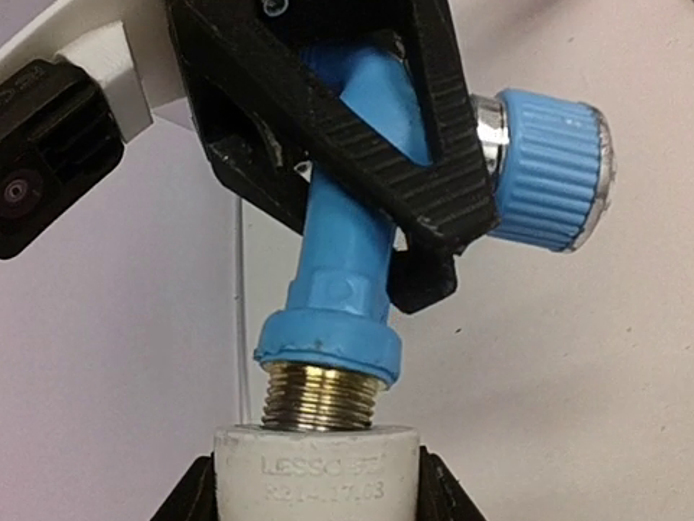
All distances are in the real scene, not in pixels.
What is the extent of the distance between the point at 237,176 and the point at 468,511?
98mm

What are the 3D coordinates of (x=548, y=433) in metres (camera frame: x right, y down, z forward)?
(0.168, 0.145, 0.370)

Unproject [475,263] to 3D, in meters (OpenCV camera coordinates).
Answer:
(0.123, 0.004, 0.463)

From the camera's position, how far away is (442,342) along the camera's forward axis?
1.538ft

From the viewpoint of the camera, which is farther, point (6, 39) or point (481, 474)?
point (6, 39)

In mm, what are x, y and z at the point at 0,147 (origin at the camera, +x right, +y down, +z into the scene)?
(-77, -24, 88)

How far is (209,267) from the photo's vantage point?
785 mm

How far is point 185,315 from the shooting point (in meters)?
0.71

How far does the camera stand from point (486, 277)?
0.45 m

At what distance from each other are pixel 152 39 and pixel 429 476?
0.415ft

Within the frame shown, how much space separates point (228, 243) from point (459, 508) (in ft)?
2.60

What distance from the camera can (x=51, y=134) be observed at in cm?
9.7

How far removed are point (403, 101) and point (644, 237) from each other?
13.39 inches

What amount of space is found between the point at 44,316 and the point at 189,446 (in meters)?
0.27

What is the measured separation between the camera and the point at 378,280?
8.9 centimetres

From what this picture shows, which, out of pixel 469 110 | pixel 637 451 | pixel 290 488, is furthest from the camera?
pixel 637 451

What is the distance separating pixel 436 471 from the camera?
0.09 meters

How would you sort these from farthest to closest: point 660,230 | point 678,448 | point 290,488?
point 660,230 > point 678,448 > point 290,488

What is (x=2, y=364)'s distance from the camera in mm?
486

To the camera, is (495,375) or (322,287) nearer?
(322,287)

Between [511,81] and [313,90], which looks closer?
[313,90]

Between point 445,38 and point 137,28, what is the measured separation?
3.21 inches

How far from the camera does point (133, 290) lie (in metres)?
0.67
